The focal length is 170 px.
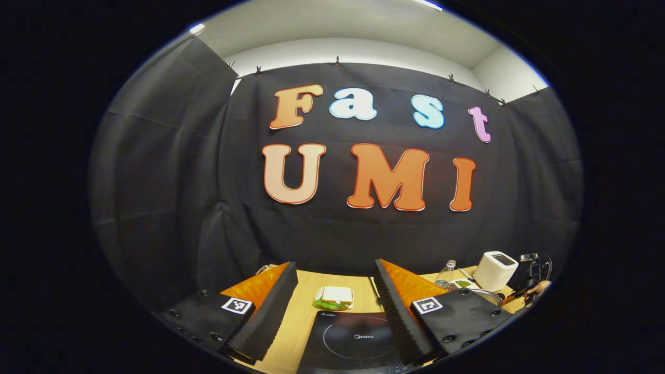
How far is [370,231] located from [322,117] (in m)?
0.64

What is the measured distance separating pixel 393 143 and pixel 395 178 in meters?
0.17

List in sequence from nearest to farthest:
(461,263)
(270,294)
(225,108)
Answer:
(270,294) → (461,263) → (225,108)

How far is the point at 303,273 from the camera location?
2.213ft

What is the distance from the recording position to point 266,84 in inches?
30.40

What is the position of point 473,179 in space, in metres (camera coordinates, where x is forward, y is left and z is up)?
(0.602, -0.704, 0.047)

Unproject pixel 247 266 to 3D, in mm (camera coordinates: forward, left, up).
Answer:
(761, 483, -509)

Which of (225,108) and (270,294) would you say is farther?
(225,108)

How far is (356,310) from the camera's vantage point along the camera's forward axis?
0.41m

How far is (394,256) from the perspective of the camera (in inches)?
27.46

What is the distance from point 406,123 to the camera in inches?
25.84

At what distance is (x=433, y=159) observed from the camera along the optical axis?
0.64m

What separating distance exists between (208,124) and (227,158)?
24.9cm

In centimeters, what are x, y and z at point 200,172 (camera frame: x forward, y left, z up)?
(60.1, 61.7, 8.3)

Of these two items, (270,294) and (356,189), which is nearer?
(270,294)

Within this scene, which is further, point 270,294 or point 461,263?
point 461,263

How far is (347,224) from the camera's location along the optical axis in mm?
734

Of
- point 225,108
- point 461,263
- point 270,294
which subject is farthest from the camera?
point 225,108

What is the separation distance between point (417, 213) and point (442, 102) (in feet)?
2.25

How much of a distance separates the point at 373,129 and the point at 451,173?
44.0 cm

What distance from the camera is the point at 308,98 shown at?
0.73m

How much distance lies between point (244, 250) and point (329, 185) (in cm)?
62.4

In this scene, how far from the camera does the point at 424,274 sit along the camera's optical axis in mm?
634
